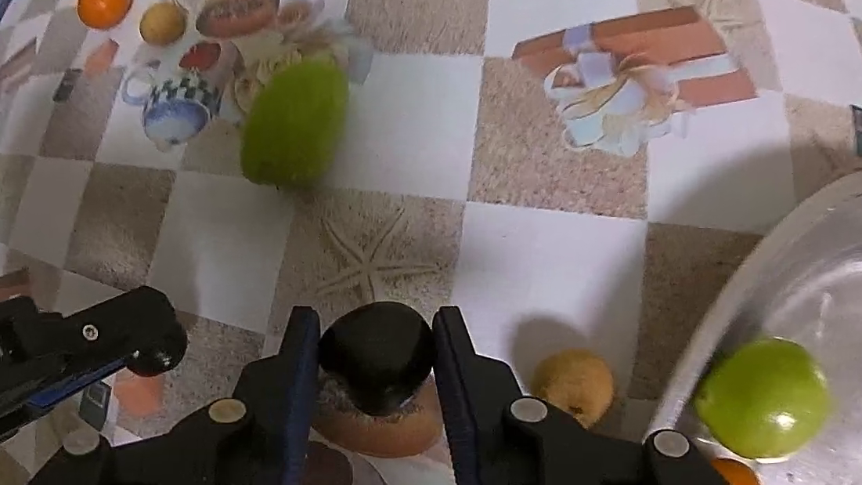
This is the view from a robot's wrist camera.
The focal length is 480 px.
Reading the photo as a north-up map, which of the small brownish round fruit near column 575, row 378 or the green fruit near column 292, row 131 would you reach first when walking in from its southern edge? the small brownish round fruit
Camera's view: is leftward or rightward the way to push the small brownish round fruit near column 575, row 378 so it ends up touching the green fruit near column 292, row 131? leftward
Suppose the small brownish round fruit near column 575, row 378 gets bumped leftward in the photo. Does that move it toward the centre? yes
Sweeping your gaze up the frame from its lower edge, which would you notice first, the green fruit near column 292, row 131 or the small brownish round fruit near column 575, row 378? the small brownish round fruit
